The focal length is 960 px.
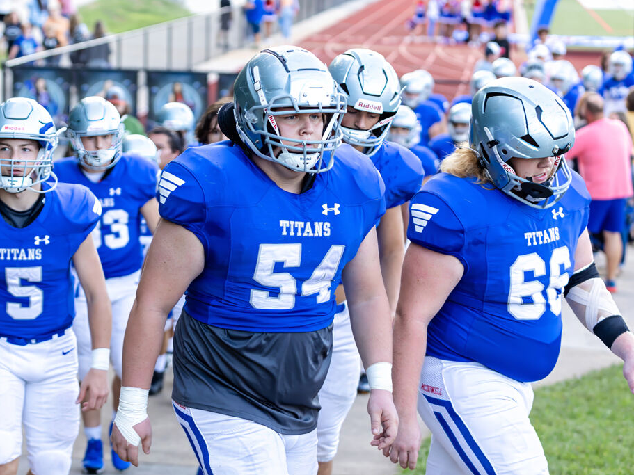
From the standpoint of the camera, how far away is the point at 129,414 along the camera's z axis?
3219mm

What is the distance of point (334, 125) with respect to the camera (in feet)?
10.6

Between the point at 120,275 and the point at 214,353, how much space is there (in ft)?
9.06

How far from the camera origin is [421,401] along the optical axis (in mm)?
3819

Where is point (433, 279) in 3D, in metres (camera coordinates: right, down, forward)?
(0.43, 0.16, 3.55)

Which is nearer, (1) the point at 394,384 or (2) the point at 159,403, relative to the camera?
(1) the point at 394,384

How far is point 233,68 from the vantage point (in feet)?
83.4

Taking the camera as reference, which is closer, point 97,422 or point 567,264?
point 567,264

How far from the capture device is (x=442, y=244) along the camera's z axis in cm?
352

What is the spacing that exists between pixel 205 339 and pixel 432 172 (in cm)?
386

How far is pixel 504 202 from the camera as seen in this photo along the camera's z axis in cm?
360

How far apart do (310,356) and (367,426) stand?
341 centimetres

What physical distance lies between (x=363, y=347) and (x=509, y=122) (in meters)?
0.98

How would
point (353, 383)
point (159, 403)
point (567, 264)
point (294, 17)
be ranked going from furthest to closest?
point (294, 17)
point (159, 403)
point (353, 383)
point (567, 264)

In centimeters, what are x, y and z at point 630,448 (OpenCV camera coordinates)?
(190, 128, 592)

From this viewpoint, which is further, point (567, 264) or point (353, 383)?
point (353, 383)

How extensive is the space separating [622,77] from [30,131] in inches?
442

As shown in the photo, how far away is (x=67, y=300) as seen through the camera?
4499mm

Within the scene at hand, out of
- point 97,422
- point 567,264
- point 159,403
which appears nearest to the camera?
point 567,264

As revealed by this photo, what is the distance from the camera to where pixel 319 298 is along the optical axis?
132 inches

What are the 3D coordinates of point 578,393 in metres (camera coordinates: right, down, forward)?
(1.89, 1.13, 7.07)

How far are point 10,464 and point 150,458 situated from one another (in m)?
1.82

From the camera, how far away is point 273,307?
3.24 m
